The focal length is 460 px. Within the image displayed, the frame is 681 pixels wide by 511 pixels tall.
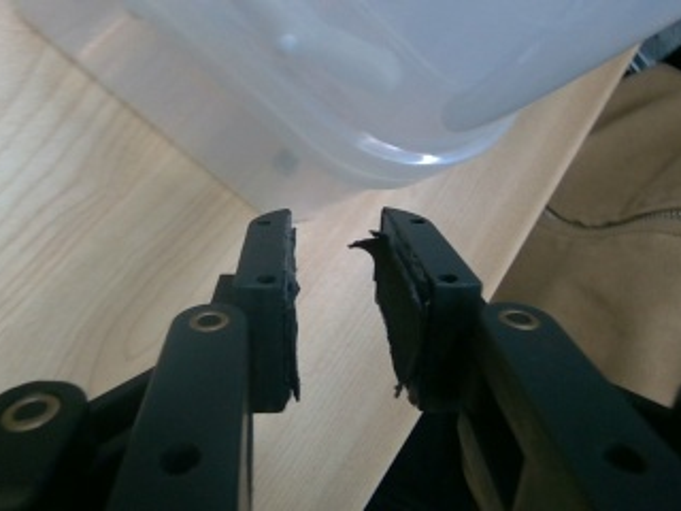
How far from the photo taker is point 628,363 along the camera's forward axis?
0.230 m

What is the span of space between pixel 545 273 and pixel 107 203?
24.0 cm

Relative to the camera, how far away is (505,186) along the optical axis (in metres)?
0.266

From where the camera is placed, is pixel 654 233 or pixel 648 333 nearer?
pixel 648 333

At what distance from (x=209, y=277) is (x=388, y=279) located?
120 mm

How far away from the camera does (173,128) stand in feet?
0.665

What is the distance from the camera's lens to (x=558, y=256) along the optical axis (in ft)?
0.936

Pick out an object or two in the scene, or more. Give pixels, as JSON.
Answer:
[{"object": "box", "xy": [352, 86]}]

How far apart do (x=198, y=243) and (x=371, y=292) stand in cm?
8.6

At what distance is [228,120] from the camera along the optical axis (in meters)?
0.212

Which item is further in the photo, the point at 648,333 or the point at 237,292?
the point at 648,333

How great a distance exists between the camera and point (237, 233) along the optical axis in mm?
209

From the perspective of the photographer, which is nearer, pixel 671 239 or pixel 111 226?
pixel 111 226

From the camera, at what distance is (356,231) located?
0.231m

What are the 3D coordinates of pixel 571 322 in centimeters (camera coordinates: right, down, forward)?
(12.2, 3.6, 25.5)

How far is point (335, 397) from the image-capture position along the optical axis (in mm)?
217

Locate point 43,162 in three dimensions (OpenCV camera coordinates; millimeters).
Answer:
(-124, -39, 183)
